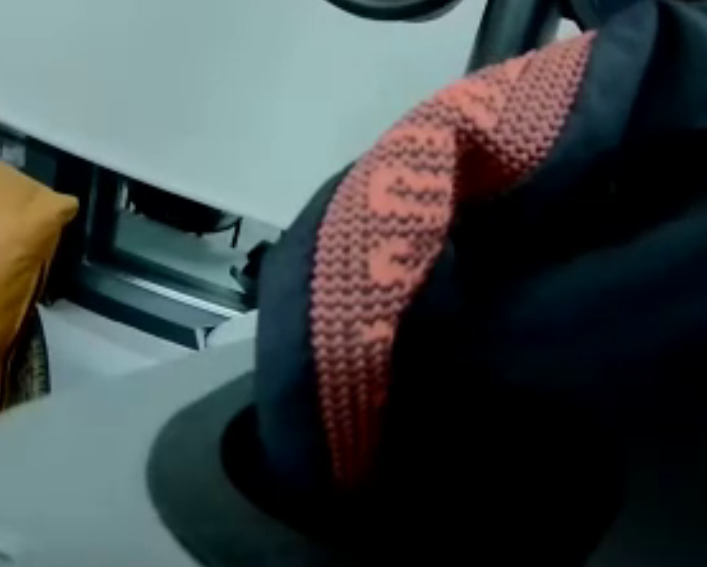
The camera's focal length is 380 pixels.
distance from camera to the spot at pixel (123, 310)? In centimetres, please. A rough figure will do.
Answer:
76 centimetres
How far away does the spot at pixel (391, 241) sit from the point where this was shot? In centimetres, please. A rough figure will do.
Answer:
7 centimetres
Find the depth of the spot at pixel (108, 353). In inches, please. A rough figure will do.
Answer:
28 inches
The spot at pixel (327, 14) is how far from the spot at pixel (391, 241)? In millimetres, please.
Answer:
484 millimetres
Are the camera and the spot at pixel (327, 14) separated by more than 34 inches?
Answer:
No
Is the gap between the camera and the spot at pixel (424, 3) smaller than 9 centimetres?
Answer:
No
